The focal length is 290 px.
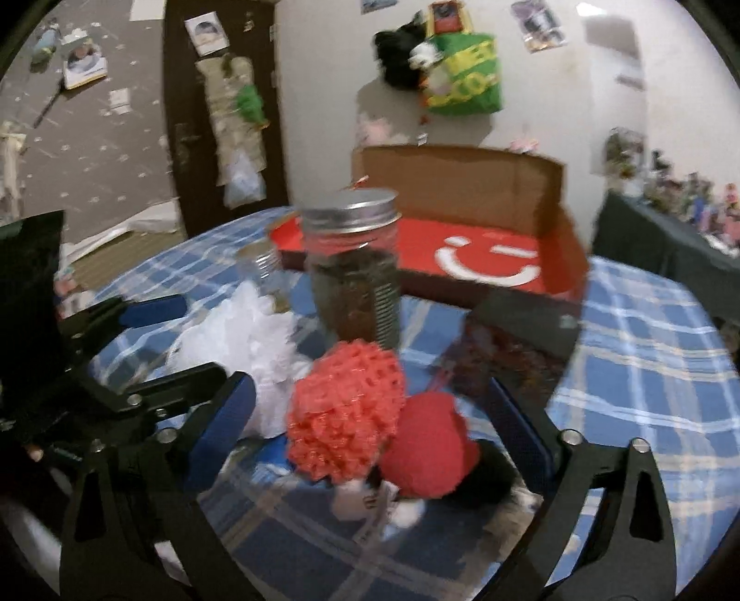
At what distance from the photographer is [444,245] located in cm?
39.5

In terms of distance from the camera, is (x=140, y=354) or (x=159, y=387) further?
(x=140, y=354)

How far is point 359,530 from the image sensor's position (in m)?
0.108

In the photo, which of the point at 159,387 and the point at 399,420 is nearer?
the point at 159,387

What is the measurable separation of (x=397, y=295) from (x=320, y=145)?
1.646 m

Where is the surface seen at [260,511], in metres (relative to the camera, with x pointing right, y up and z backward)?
(-0.059, -0.119, -0.115)

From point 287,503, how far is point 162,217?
1.336m

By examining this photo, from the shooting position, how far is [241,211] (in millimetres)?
1480

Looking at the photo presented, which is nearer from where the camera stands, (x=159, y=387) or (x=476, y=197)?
(x=159, y=387)

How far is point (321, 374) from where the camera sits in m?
0.129

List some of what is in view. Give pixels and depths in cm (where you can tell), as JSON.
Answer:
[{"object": "coral mesh pouf", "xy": [347, 412]}, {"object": "white pouf", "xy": [241, 342], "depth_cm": 13.3}]

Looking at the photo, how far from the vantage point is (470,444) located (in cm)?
11.0

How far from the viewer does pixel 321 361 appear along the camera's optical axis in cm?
14.0

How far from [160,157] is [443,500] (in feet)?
4.773

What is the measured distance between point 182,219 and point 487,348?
145.4 centimetres

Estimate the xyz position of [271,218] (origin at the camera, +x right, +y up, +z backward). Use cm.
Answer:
(-22.0, 17.6, -61.4)

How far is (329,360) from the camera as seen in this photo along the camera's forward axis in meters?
0.139

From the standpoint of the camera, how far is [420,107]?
1.154 m
